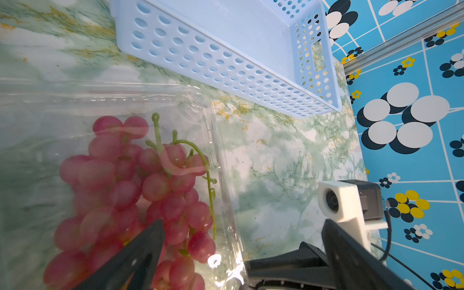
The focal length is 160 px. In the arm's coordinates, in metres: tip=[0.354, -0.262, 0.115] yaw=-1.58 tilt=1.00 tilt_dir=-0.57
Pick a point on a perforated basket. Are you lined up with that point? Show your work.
Perforated basket: at (181, 34)
Going straight down, the gripper lands at: (178, 213)
Offset right in the picture ≈ -0.038 m
Offset up in the picture ≈ 0.142 m
Picture right, in the arm's axes = (cos(yaw), sin(yaw)) = (cos(-1.58), sin(-1.58)) = (-0.009, -1.000)
Picture up, in the arm's axes = (-sin(yaw), cos(yaw)) = (1.000, -0.009)
Move = offset right × picture right + offset up × picture up = -0.038 × (-0.009, -1.000) + 0.142 × (1.000, -0.009) = (0.142, 0.037) m
Target = tip + move = (0.354, -0.262) + (0.142, 0.037) = (0.496, -0.225) m
Distance to move = √(0.142² + 0.037²) = 0.147 m
Lined up (within 0.02 m)? 0.147 ≥ 0.02, so no
